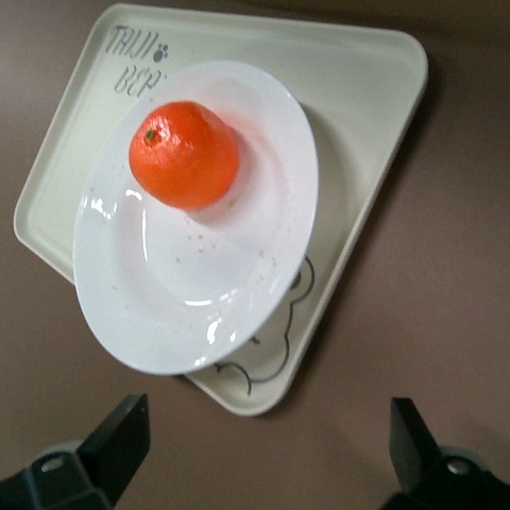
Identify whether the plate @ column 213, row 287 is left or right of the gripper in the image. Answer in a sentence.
The side of the gripper that the plate @ column 213, row 287 is on is the left.
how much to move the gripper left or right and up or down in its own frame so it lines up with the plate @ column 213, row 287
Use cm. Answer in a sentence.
To center the plate @ column 213, row 287 on the tool axis, the gripper moves 4.9 centimeters to the left and 2.3 centimeters up.
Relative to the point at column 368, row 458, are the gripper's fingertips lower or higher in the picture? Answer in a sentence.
The gripper's fingertips are higher in the picture.
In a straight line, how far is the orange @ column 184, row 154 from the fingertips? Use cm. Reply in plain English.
Straight-line range from the fingertips to the orange @ column 184, row 154: 16.7 centimeters.
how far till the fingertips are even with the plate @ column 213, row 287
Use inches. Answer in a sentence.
Along where the gripper points, the separation between its tips and the plate @ column 213, row 287 is 5.1 inches.
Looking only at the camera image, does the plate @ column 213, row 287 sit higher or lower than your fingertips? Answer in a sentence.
In the camera image, the plate @ column 213, row 287 appears higher than the fingertips.
